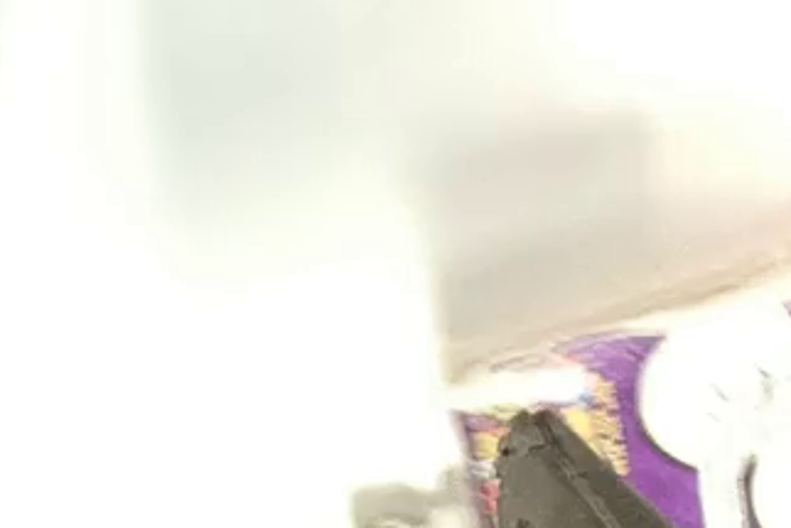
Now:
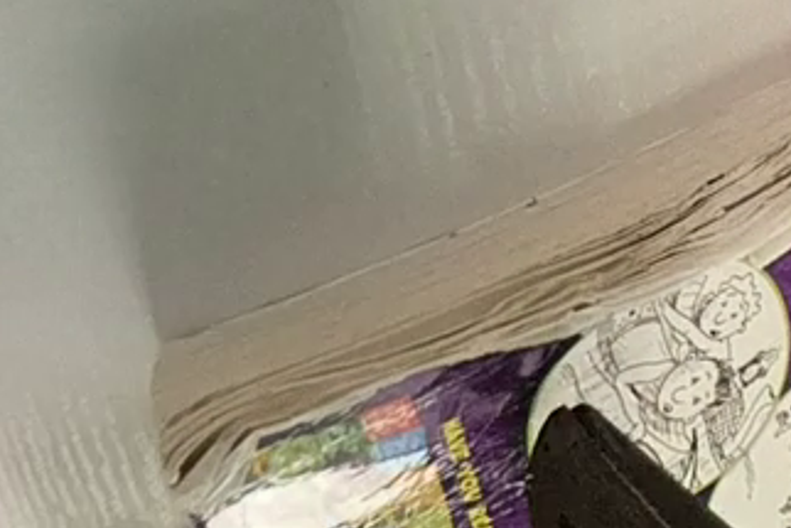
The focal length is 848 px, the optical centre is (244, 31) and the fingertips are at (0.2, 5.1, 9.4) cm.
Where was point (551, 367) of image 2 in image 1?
[650, 353]
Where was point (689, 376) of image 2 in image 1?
[742, 378]
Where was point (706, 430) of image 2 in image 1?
[758, 419]
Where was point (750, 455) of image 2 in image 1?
[784, 441]
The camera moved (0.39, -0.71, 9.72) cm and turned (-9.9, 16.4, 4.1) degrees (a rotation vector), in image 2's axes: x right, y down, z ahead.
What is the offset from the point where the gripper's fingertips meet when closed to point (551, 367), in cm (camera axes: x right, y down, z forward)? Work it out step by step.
Match in image 1: (650, 353)
Lens distortion: too large to triangulate
Estimated depth ≈ 9.7 cm
Right of the camera ≈ 3.9 cm
Down from the camera ≈ 4.3 cm
From the fingertips = (right, down, depth) - fingertips = (3.9, 4.3, 9.7) - (0.2, 5.1, 9.4) = (3.7, -0.8, 0.3) cm
Would the fingertips close on that exact spot? maybe
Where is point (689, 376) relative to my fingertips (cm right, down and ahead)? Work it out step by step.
Match in image 1: (742, 378)
Lens distortion: too large to triangulate
Estimated depth ≈ 9.9 cm
Right of the camera ≈ 6.1 cm
Down from the camera ≈ 4.7 cm
From the fingertips = (right, down, depth) - fingertips = (6.1, 4.7, 9.9) - (0.2, 5.1, 9.4) = (5.9, -0.4, 0.5) cm
Would the fingertips close on that exact spot? no
